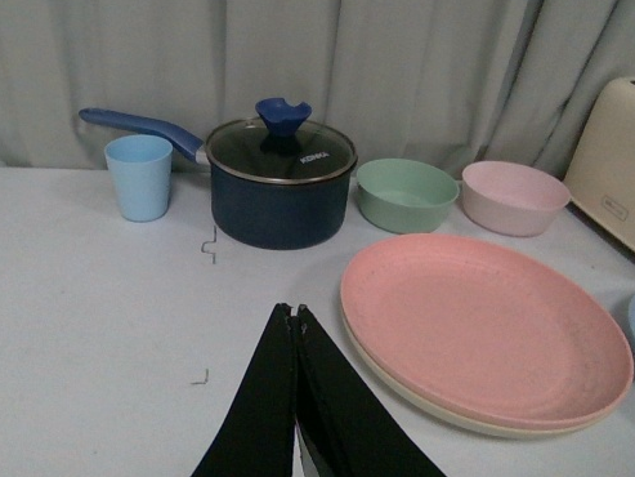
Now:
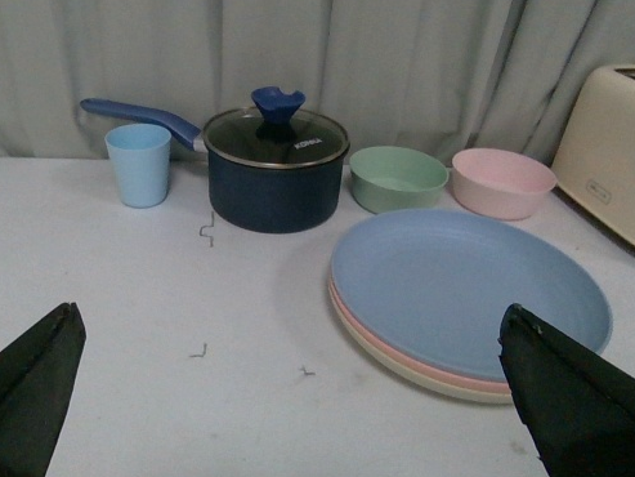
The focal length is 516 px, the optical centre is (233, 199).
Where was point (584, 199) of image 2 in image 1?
[599, 214]
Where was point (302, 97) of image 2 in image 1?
[308, 109]
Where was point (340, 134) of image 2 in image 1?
[347, 148]
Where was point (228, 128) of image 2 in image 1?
[231, 140]
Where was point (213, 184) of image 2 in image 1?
[215, 199]
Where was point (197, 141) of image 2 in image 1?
[199, 153]
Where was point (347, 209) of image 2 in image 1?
[353, 224]
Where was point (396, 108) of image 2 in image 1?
[404, 120]
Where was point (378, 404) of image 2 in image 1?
hidden
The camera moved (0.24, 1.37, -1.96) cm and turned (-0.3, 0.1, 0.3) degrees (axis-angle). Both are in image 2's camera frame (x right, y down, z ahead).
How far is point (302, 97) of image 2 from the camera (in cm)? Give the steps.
Match in image 1: (308, 109)
Lens distortion: small
Corrected for the turn = (308, 109) rotated by (0.3, -0.1, -0.3) degrees = (307, 106)
Disparity in y = 106 - 97 = 9 px, too small to triangulate
Estimated depth ≈ 57.1 cm
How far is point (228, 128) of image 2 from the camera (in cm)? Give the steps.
Match in image 1: (231, 140)
Lens distortion: small
Corrected for the turn = (231, 140) rotated by (0.3, -0.1, -0.3) degrees = (230, 137)
Disparity in y = 137 - 128 = 9 px, too small to triangulate
Estimated depth ≈ 59.5 cm
